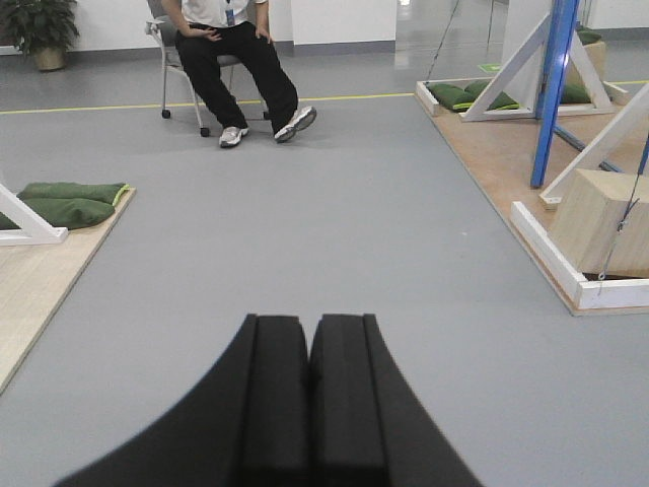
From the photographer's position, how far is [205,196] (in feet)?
7.343

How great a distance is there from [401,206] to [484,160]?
0.605 m

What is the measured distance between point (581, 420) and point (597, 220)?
54.6 cm

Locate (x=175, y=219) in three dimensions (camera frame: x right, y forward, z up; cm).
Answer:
(-56.6, 206.3, 1.2)

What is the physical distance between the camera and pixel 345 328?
12.5 cm

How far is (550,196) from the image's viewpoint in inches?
77.29

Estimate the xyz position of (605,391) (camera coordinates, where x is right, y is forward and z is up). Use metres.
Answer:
(0.685, 1.207, -0.397)

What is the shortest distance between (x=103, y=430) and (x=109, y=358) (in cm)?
24.3

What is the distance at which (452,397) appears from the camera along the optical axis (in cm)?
120.8

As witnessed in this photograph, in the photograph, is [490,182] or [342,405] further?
[490,182]

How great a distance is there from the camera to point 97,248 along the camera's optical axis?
1.883 metres

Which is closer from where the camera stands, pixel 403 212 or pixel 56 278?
pixel 56 278

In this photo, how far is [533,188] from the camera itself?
2.124 metres

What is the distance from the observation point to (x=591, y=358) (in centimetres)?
130.0

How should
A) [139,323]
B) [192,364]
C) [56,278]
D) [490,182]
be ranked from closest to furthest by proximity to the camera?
[192,364] < [139,323] < [56,278] < [490,182]

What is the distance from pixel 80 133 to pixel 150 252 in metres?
1.622

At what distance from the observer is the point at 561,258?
1.535m

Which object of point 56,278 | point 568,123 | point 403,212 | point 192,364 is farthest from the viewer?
point 568,123

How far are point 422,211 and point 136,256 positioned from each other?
1.106 m

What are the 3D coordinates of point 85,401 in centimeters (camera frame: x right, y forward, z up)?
(-56.3, 125.2, -43.8)

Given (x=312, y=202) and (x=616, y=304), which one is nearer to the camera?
(x=616, y=304)

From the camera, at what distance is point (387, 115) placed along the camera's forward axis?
312.9 centimetres

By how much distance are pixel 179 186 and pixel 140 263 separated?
644 millimetres
